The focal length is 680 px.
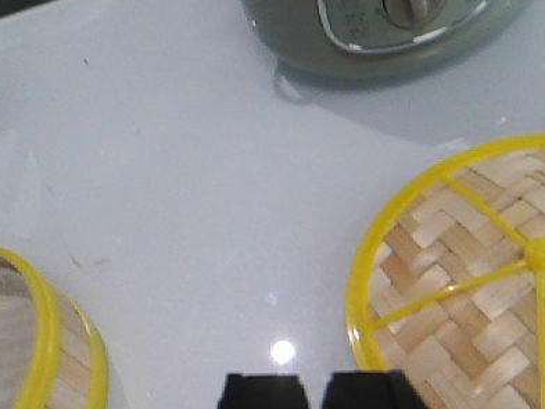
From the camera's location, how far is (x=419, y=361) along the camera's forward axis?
13.97 inches

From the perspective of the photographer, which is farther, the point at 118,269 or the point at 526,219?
the point at 118,269

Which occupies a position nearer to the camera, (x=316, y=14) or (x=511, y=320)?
(x=511, y=320)

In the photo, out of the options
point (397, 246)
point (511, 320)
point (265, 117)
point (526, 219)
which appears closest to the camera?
point (511, 320)

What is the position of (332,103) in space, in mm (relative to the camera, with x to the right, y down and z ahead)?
(47, -79, 539)

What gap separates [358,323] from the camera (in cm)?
38.8

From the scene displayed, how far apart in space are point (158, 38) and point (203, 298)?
1.031ft

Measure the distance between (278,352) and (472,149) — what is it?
0.592ft

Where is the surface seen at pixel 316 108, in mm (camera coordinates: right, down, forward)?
(35, -75, 541)

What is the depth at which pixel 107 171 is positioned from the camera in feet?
1.879

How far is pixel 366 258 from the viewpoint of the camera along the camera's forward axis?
0.413 meters

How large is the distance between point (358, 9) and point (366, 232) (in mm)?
150

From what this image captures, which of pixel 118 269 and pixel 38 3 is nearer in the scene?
pixel 118 269

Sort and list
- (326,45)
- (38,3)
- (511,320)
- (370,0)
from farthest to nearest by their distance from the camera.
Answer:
(38,3) → (326,45) → (370,0) → (511,320)

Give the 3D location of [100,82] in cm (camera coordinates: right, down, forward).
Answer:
(-16.0, -11.3, 65.6)

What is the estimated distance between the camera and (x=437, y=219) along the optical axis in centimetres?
40.3

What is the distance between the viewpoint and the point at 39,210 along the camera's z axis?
22.44 inches

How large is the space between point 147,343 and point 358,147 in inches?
7.99

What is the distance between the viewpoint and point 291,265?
0.454 meters

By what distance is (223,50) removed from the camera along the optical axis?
0.626 meters

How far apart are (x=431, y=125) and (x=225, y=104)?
0.179 meters

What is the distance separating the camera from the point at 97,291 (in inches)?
19.39

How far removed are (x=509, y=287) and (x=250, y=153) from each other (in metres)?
0.246
